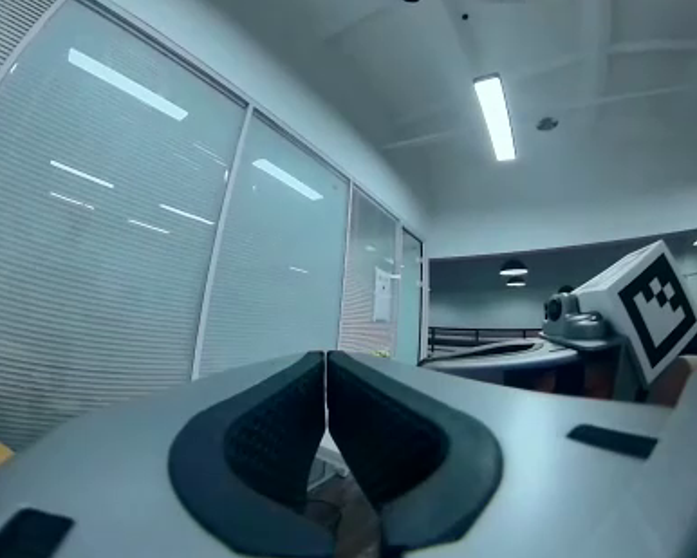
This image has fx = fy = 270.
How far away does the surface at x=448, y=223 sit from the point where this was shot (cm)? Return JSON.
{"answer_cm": 380.9}

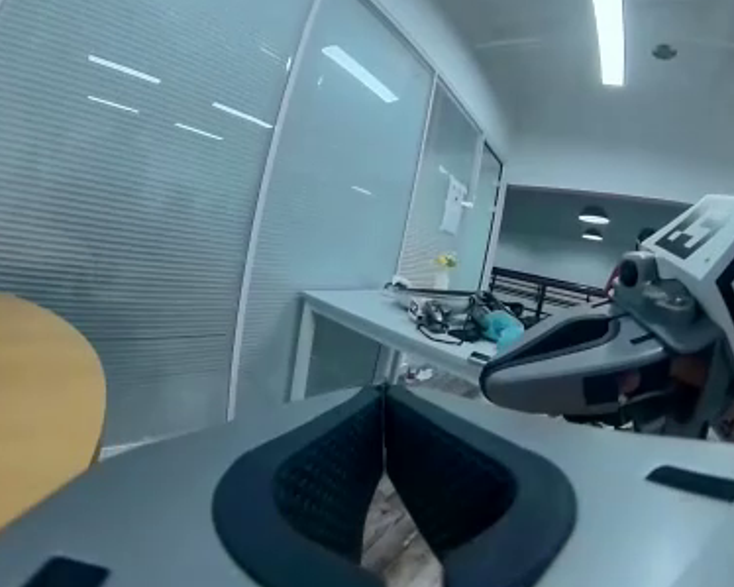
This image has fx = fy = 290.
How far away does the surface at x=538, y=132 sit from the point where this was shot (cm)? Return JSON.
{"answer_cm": 306.8}

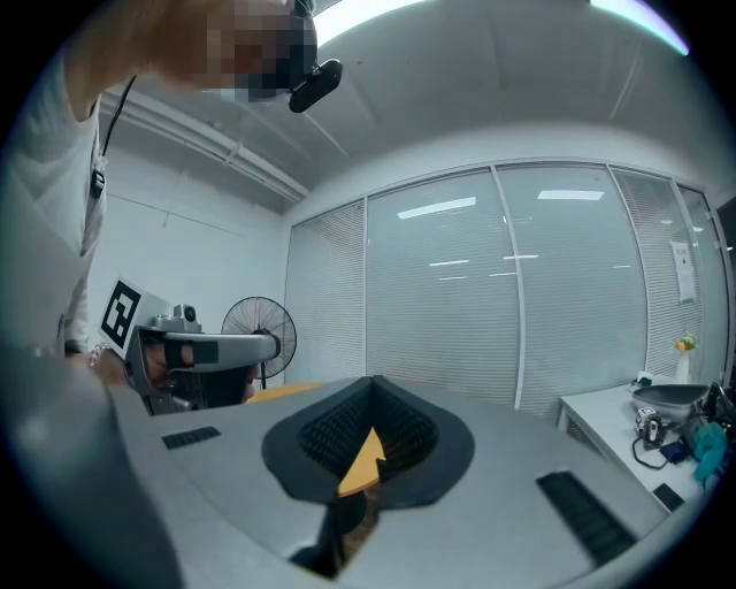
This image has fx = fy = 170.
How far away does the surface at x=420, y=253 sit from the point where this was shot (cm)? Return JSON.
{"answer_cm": 121.0}

